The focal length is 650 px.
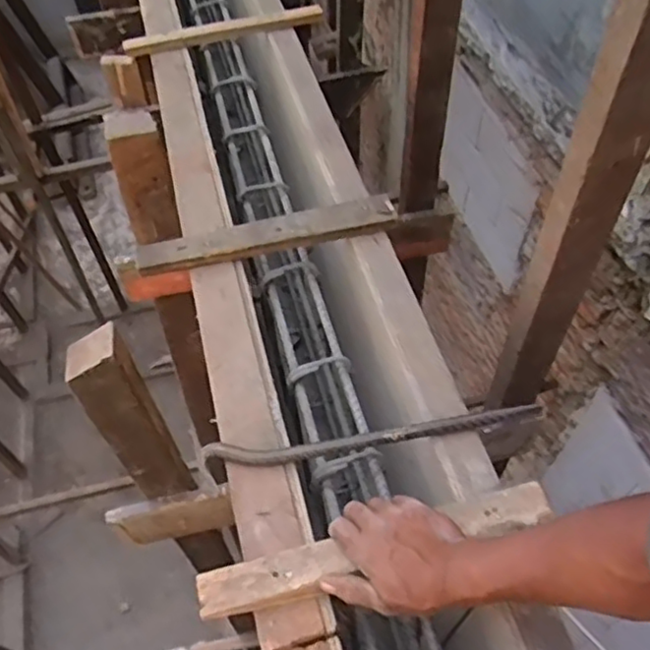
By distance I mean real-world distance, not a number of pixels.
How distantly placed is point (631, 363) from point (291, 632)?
1.585 meters

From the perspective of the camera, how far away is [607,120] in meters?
0.647

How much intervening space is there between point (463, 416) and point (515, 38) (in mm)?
1669

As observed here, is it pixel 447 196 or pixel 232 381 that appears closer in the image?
pixel 232 381

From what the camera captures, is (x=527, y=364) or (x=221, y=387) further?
(x=527, y=364)

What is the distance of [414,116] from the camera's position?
4.198ft

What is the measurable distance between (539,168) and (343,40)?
0.770 metres

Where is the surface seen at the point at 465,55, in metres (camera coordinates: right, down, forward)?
(0.520, -0.998, 2.347)

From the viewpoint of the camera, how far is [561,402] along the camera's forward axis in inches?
93.84

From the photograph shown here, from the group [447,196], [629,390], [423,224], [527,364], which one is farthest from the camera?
[447,196]

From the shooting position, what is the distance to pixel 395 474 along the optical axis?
840 mm

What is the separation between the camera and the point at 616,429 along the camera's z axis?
205.7cm

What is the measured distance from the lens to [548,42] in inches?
71.07

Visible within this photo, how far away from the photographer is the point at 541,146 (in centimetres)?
201.6

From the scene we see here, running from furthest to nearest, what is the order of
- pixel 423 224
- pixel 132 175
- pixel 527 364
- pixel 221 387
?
pixel 423 224 → pixel 132 175 → pixel 527 364 → pixel 221 387

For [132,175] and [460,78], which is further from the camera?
[460,78]

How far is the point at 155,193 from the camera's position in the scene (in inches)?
51.13

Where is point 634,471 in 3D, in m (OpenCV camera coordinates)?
(0.931, 0.438, 1.986)

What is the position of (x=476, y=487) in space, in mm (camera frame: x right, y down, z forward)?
(158, 169, 690)

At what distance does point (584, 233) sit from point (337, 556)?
475 millimetres

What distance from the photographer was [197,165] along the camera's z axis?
97.7 centimetres

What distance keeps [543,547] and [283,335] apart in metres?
0.429

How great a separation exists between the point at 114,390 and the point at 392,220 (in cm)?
42.6
